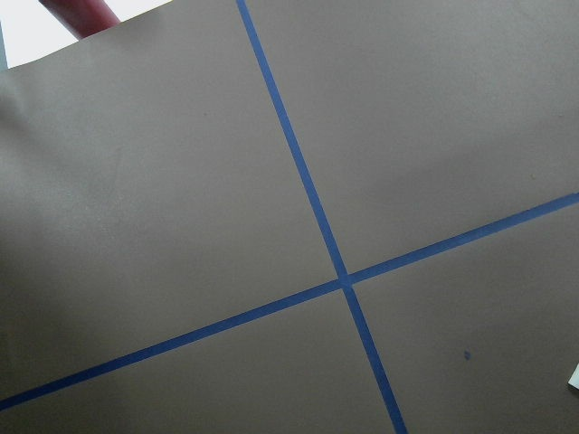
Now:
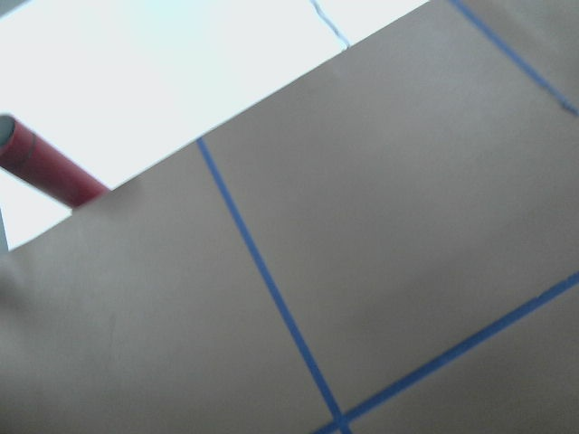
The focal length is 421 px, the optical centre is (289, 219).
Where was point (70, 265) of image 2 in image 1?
[76, 91]
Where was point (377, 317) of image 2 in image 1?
[401, 189]
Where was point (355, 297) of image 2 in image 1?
[381, 166]
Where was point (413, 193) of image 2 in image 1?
[465, 66]
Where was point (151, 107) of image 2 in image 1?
out of view
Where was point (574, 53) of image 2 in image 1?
out of view
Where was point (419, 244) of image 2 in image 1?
[460, 121]
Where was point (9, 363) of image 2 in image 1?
[5, 183]
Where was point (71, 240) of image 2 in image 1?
[79, 65]
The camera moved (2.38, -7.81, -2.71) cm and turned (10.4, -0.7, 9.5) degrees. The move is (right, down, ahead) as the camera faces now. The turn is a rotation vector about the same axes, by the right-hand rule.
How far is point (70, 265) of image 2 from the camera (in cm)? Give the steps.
Match in image 1: (76, 91)
Lens distortion: small
Without the rotation = (76, 91) rotated by (-10.4, 0.7, -9.5) degrees = (77, 206)
Parallax in y = 206 - 265 = -59 px
Pixels from centre = 206 - 219 = -13 px
Depth = (focal length · move down - pixels from centre · move ahead) / parallax = (421 · (-7.81) - (-13) · (-2.71)) / (-59) = (-3288.01 - 35.23) / (-59) = -3323.24 / (-59) = 56.3 cm
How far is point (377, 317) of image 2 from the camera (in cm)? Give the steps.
Match in image 1: (401, 189)
Lens distortion: small
Without the rotation = (401, 189) rotated by (-10.4, 0.7, -9.5) degrees = (406, 247)
Parallax in y = 247 - 317 = -70 px
Pixels from centre = 247 - 219 = 28 px
Depth = (focal length · move down - pixels from centre · move ahead) / parallax = (421 · (-7.81) - 28 · (-2.71)) / (-70) = (-3288.01 - (-75.88)) / (-70) = -3212.13 / (-70) = 45.9 cm
